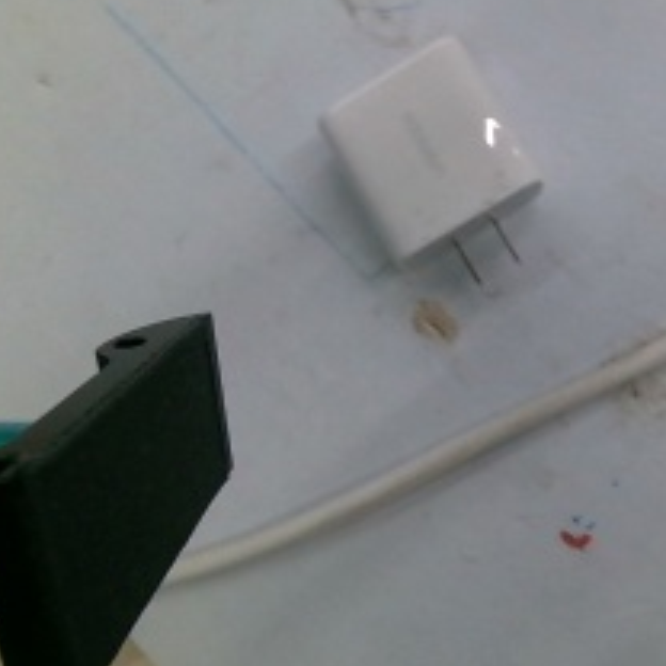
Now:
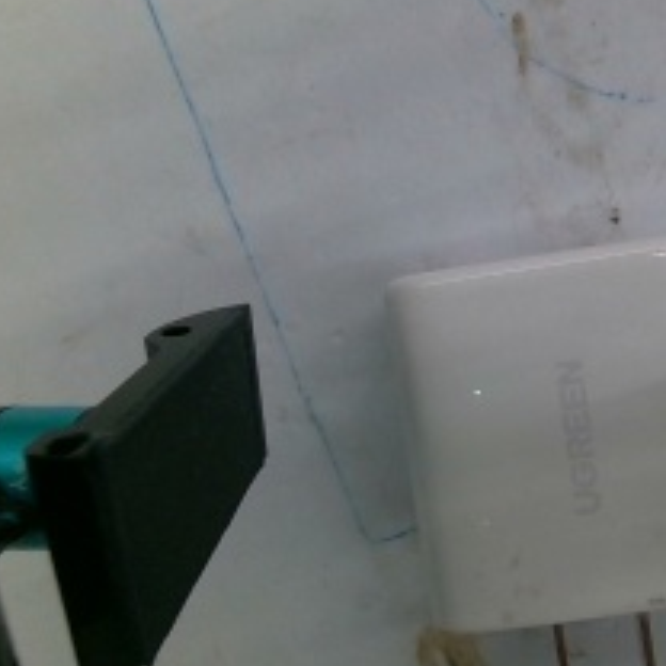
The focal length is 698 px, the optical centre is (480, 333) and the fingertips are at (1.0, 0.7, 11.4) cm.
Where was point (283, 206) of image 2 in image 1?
[262, 129]
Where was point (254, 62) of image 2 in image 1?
[222, 66]
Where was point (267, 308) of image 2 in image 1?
[270, 182]
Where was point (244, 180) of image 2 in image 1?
[239, 124]
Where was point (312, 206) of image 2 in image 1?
[275, 123]
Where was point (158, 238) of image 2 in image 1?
[202, 171]
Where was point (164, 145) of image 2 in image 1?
[192, 125]
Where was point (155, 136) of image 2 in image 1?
[186, 123]
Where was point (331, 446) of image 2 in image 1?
[328, 237]
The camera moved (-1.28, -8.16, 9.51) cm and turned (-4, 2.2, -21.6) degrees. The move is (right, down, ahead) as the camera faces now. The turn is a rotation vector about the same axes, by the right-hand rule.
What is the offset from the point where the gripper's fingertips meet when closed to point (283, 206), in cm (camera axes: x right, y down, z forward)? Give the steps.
In image 1: (262, 129)
Lens distortion: small
With the camera's turn undone = (262, 129) rotated by (4, -2.2, 21.6) degrees = (330, -1)
Shift in y = -1 - 206 = -207 px
Pixels from centre = -1 - 333 = -334 px
Depth = (focal length × move down - pixels from centre × move ahead) / shift = (698 × (-8.16) - (-334) × 9.51) / (-207) = (-5695.68 - (-3176.34)) / (-207) = -2519.34 / (-207) = 12.2 cm
Right of the camera = (x - centre x) × depth / focal length = (283 - 480) × 12.2 / 698 = -3.4 cm
Down from the camera = (y - centre y) × depth / focal length = (206 - 333) × 12.2 / 698 = -2.2 cm
Offset = (right, down, depth) - fingertips = (-3.4, -2.2, 12.2) - (1.0, 0.7, 11.4) = (-4.4, -2.9, 0.8) cm
Between the fingers? no
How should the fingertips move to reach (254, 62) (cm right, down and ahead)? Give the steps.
In image 1: (222, 66)
Lens distortion: small
With the camera's turn undone = (222, 66) rotated by (4, -2.2, 21.6) degrees = (314, -80)
Shift in y = -80 - 62 = -142 px
Pixels from centre = -80 - 333 = -413 px
Depth = (focal length × move down - pixels from centre × move ahead) / shift = (698 × (-8.16) - (-413) × 9.51) / (-142) = (-5695.68 - (-3927.63)) / (-142) = -1768.05 / (-142) = 12.5 cm
Right of the camera = (x - centre x) × depth / focal length = (254 - 480) × 12.5 / 698 = -4.0 cm
Down from the camera = (y - centre y) × depth / focal length = (62 - 333) × 12.5 / 698 = -4.9 cm
Offset = (right, down, depth) - fingertips = (-4.0, -4.9, 12.5) - (1.0, 0.7, 11.4) = (-5.0, -5.6, 1.1) cm
Between the fingers? no
